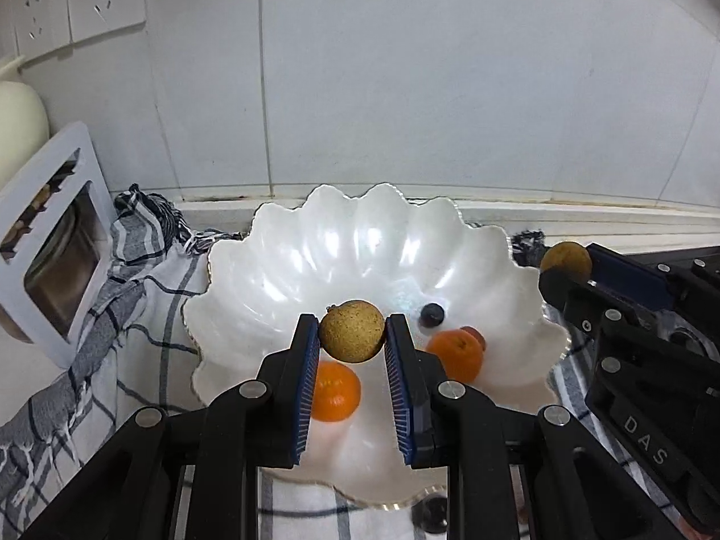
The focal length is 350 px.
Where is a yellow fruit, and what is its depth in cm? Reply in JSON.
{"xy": [350, 332], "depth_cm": 11.0}
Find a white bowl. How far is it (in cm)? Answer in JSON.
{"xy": [382, 250], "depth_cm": 34.8}
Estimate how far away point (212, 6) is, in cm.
23.2
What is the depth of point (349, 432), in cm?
22.3
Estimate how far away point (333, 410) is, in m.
0.21
